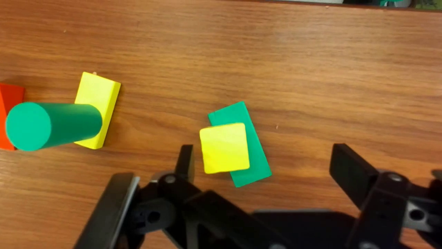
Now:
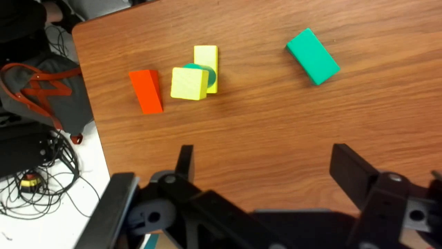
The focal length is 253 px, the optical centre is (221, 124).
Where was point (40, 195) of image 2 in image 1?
out of view
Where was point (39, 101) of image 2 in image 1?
out of view
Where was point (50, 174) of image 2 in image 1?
out of view
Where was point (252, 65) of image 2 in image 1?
[161, 124]
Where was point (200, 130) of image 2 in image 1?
[62, 193]
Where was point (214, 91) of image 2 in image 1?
[95, 146]
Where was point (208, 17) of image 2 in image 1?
[118, 38]
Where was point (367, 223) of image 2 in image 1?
on the gripper
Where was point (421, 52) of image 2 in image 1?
hidden
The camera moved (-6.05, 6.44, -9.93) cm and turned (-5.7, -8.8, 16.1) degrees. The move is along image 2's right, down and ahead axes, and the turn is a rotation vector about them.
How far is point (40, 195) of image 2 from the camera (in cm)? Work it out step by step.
Match in image 1: out of view, so can't triangulate
Depth ≈ 145.1 cm
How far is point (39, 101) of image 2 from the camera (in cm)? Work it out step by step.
Match in image 1: out of view, so can't triangulate
Depth ≈ 99.2 cm
